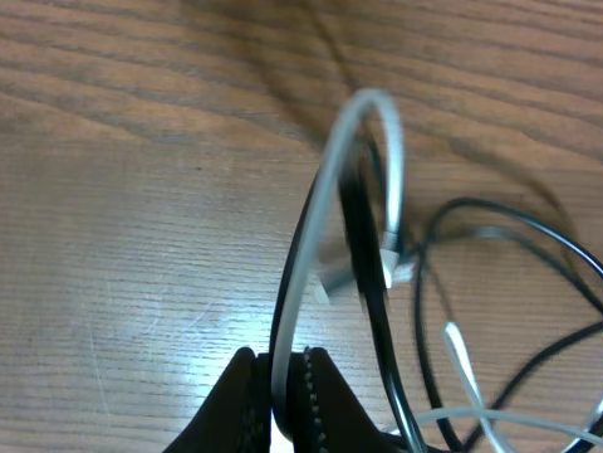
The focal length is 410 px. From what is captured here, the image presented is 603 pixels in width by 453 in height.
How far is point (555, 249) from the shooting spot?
0.818 ft

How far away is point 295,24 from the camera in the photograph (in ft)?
0.682

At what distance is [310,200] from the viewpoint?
22.3cm

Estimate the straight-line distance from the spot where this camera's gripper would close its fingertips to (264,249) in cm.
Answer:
13.3

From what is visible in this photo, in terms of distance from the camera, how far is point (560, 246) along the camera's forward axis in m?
0.249

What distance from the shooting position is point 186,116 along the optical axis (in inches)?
8.20

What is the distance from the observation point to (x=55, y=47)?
19.4 centimetres

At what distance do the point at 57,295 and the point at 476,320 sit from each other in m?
0.242

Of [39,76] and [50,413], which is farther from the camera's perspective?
[50,413]

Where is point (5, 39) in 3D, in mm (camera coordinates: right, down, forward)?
(-145, -91, 191)

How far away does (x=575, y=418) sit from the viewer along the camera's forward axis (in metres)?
0.273

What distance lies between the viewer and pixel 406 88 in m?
0.221

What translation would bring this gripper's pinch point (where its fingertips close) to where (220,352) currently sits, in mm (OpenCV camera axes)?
(-41, 39, 138)

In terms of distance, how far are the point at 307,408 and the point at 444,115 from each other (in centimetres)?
19.6

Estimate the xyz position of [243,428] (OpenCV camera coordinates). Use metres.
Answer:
(-0.010, 0.033, 0.067)

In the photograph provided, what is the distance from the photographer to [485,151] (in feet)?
0.765

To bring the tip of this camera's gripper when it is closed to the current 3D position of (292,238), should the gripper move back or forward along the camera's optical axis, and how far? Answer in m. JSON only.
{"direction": "forward", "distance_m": 0.131}

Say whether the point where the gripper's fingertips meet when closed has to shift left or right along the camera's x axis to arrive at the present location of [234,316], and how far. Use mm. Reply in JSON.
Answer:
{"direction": "left", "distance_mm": 33}

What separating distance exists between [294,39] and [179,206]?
10.6cm

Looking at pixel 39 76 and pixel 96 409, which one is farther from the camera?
pixel 96 409

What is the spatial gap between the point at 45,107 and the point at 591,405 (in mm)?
371

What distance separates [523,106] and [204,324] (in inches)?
8.50

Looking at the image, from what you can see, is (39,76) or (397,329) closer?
(39,76)

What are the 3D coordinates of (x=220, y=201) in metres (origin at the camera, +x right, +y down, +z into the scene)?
(-0.044, -0.013, 0.218)

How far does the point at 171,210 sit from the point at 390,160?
0.122m
